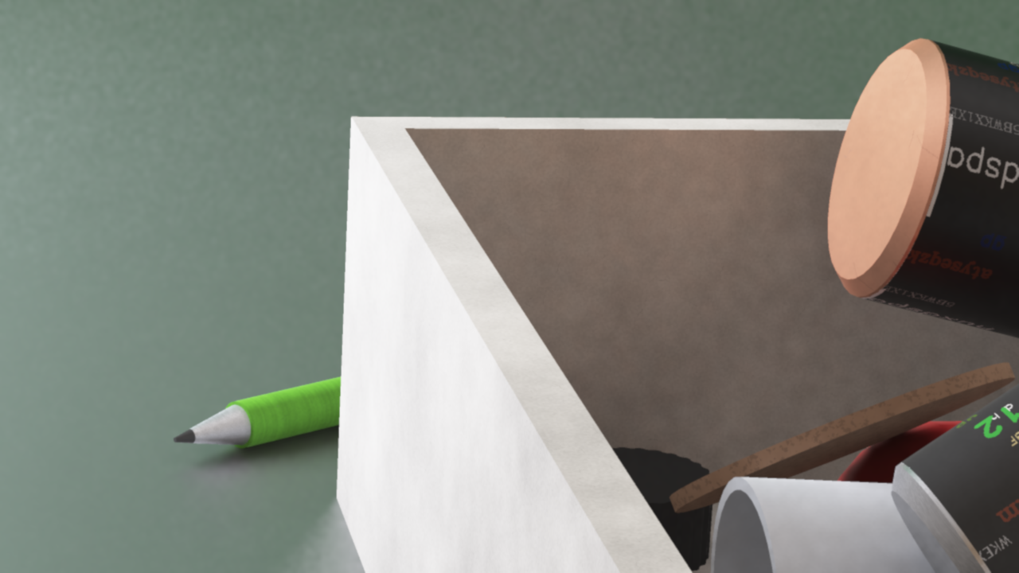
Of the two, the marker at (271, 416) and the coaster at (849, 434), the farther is the marker.
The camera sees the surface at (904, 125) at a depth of 849 mm.
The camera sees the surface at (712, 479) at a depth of 748 mm.
